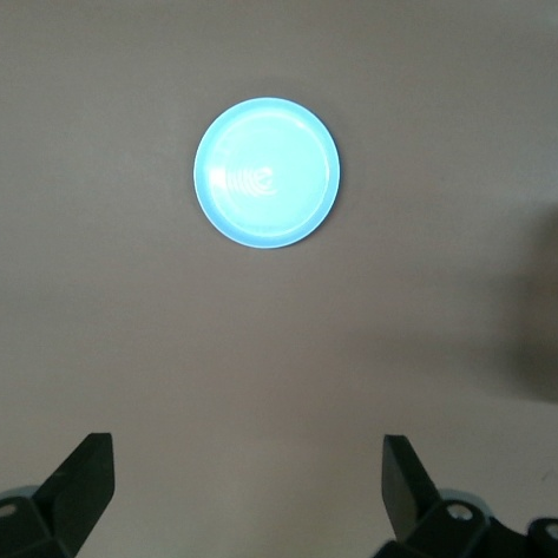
Check whether the blue plate measures more than 50 cm from side to side. Reply YES or NO.
NO
Guess how far the blue plate is from the lens.
58.6 cm
